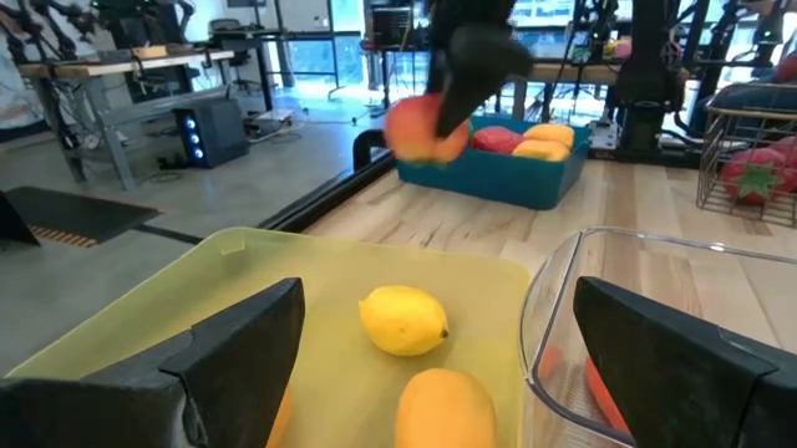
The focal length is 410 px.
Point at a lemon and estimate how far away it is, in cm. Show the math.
Position in the image: (402, 315)
Edge pixels: (361, 320), (446, 320)
Size in the image = 446 - 361 = 85 px
Real size ≈ 6.0 cm
Depth = focal length * real size / size in the image = 410 * 6.0 / 85 = 28.9 cm
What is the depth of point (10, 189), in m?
2.981
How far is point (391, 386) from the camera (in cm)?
27.5
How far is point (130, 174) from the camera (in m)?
2.953
